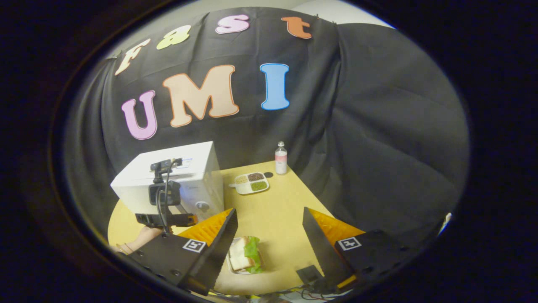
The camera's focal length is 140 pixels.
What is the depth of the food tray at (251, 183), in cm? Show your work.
True span: about 17.0 cm
Opposite edges: (233, 186), (267, 179)
Span in pixels = sqrt((267 - 233)^2 + (186 - 179)^2) = 35 px
Depth = focal length * true span / span in pixels = 140 * 17.0 / 35 = 68.0 cm
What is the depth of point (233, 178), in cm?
69.9
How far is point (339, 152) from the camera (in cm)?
82.7
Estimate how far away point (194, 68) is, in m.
0.437
